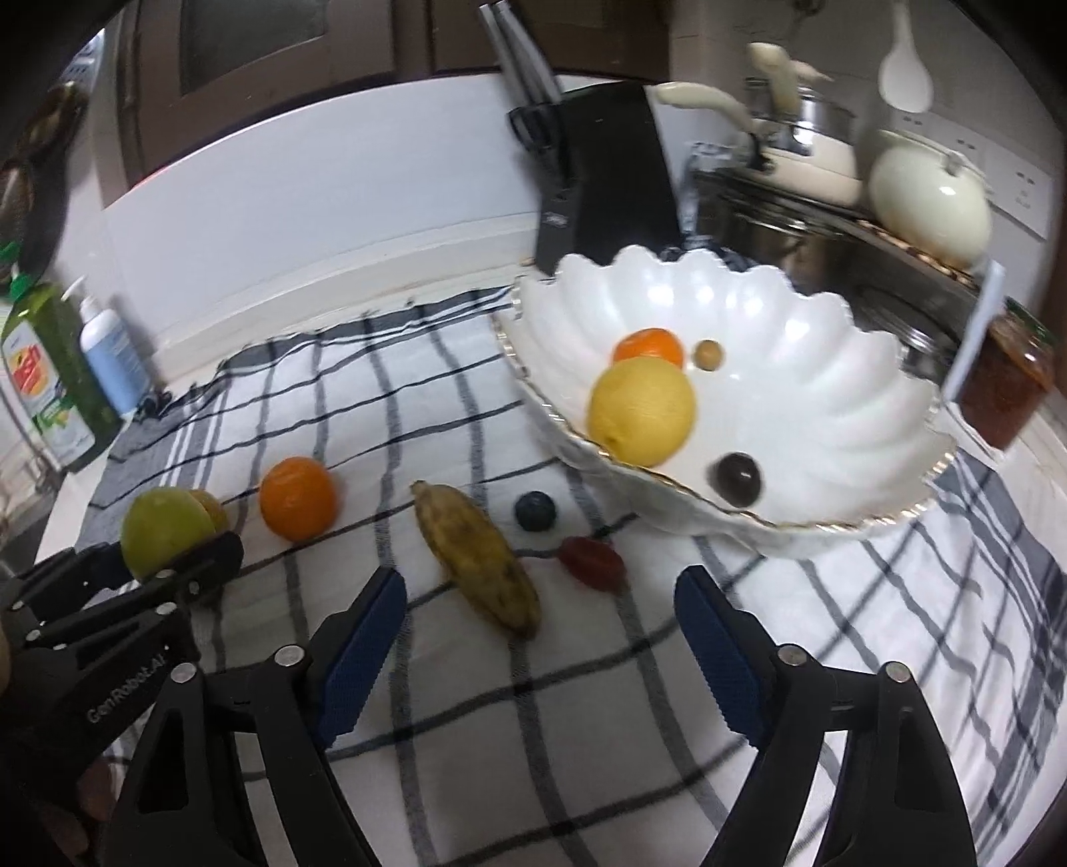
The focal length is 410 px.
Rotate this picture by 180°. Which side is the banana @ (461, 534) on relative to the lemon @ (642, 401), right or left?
right
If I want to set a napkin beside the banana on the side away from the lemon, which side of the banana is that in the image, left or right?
left
